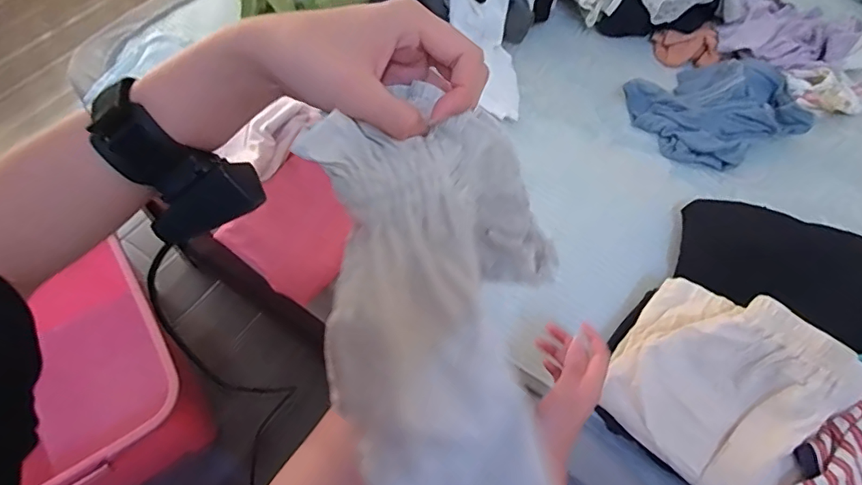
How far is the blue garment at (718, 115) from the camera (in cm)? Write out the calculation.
Opposite edges: (632, 125), (791, 95)
Real size ~ 24.4 cm
Apparent size = sqrt((791 - 632)**2 + (125 - 95)**2) = 162 px
Focal length ~ 490 px
Distance = focal length * real size / apparent size = 490 * 24.4 / 162 = 73.8 cm
